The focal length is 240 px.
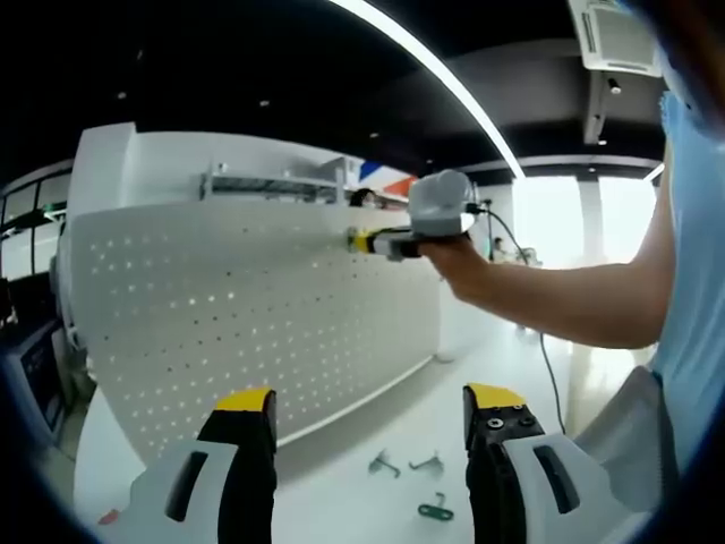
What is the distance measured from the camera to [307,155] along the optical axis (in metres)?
2.919

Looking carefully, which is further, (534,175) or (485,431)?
(534,175)

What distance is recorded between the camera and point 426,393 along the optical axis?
453 millimetres

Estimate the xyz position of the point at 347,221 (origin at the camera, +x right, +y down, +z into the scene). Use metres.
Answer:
(-0.031, -0.091, 0.383)

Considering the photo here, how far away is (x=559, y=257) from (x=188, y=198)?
20.380 feet

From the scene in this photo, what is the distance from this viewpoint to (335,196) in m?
2.885

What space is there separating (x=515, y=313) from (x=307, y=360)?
29.5cm

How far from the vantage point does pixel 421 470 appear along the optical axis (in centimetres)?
25.2

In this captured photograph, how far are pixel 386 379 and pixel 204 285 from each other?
15.82 inches

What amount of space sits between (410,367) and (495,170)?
560.3 centimetres

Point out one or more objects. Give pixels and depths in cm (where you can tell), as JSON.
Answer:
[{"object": "white table", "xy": [340, 499]}, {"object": "pegboard", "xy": [249, 329], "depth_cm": 28.1}]

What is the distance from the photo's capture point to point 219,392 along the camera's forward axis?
24.7 cm

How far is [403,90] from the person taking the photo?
6.964 ft

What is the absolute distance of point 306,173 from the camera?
293.7cm

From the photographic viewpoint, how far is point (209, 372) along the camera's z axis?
24.0 cm

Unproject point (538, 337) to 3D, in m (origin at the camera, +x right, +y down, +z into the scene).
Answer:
(0.577, 0.200, 0.640)

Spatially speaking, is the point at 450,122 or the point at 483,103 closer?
the point at 483,103

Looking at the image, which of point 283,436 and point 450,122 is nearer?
point 283,436
